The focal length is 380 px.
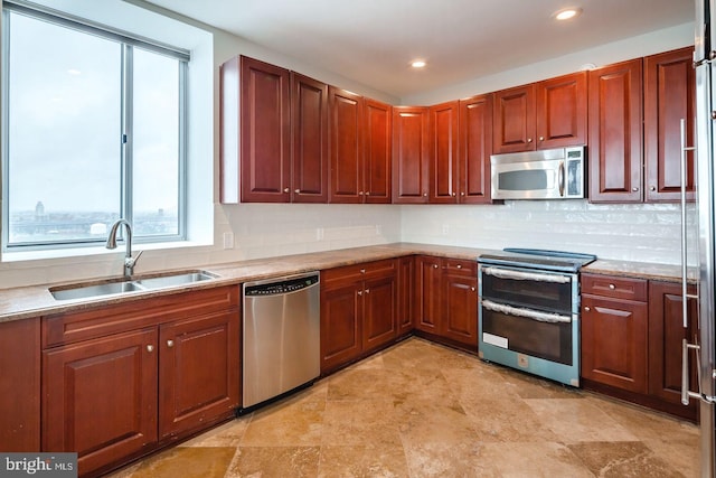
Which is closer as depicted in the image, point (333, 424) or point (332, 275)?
point (333, 424)

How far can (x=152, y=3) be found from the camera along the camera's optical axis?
8.24ft

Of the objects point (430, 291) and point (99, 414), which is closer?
point (99, 414)

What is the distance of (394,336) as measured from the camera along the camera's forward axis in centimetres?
377

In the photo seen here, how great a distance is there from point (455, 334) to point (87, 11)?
3808 millimetres

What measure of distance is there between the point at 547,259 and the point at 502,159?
0.99m

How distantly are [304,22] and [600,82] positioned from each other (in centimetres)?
231

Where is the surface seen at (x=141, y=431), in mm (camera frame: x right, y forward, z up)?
(-1163, 2027, -1034)

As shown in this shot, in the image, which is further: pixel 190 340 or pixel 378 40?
pixel 378 40

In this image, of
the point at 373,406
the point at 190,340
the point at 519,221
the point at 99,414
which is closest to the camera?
the point at 99,414

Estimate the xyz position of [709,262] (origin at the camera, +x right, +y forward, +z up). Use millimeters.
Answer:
(1195, 1282, -80)

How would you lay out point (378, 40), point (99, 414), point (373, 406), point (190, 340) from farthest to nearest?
point (378, 40)
point (373, 406)
point (190, 340)
point (99, 414)

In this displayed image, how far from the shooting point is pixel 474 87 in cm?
408

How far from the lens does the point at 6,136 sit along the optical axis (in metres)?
2.29

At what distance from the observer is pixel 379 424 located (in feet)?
7.89

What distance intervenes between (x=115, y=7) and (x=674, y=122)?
3.81 m

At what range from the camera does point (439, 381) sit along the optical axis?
302cm

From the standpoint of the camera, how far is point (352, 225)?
164 inches

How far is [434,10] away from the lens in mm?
2625

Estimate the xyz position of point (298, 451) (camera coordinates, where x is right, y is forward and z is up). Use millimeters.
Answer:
(-339, 2139, -1205)

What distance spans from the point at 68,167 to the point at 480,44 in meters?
3.25

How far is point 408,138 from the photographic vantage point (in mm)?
4047

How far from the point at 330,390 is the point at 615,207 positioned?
2.77 metres
